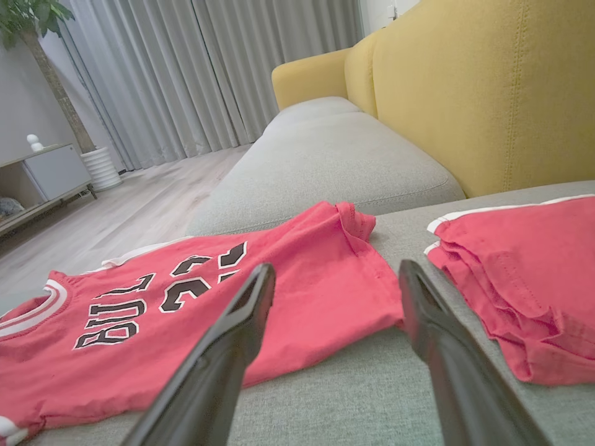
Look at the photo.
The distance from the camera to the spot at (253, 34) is 320.5 cm.
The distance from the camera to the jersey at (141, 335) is 24.3 cm.
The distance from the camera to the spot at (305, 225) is 30.4 cm.
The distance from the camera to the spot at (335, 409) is 16.1 cm.
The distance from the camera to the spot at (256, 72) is 333.7 cm.
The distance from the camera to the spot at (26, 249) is 202.2 cm.
